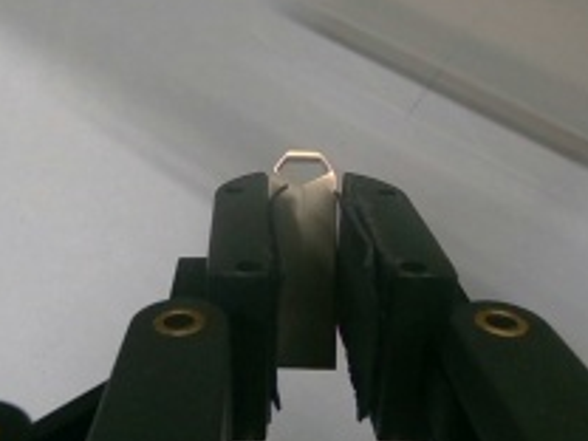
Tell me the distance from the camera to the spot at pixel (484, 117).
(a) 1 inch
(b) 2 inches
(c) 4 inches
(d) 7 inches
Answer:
(d) 7 inches
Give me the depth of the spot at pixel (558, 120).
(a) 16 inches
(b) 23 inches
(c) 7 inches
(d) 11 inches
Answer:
(c) 7 inches
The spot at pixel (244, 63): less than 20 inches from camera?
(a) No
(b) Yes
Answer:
(b) Yes
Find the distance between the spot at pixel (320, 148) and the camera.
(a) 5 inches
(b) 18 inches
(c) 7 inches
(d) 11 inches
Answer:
(c) 7 inches
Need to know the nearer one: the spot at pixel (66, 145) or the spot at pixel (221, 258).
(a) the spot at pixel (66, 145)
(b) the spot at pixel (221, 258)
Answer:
(b) the spot at pixel (221, 258)
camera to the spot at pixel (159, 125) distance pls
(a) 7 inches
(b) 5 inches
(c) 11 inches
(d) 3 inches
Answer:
(a) 7 inches
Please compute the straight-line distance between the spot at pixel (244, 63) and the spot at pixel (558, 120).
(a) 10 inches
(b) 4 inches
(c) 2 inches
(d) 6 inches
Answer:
(b) 4 inches
